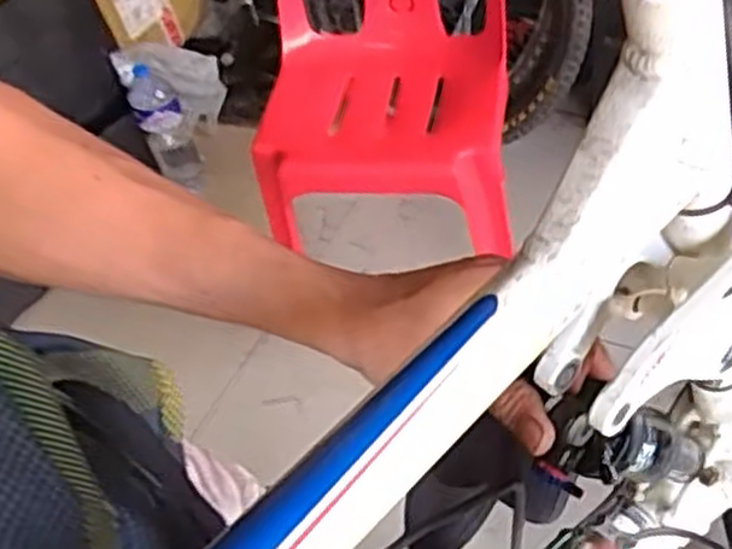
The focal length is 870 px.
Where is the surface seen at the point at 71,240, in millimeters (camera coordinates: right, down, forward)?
(-128, -16, 436)

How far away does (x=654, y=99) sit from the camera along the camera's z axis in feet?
0.990

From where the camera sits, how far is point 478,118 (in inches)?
57.34

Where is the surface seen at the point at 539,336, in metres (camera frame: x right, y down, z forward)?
(0.066, 0.023, 0.322)

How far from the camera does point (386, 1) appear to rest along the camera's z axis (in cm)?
152.2

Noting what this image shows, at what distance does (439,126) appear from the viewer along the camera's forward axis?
1.475 meters

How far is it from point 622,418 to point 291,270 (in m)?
0.173

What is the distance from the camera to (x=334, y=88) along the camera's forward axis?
1.523m

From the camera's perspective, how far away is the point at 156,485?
1.808 ft

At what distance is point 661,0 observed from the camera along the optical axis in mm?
269

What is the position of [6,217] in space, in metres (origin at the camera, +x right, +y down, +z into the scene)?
(-0.153, -0.025, 0.432)

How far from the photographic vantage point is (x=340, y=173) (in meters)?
1.355

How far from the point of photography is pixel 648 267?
409mm
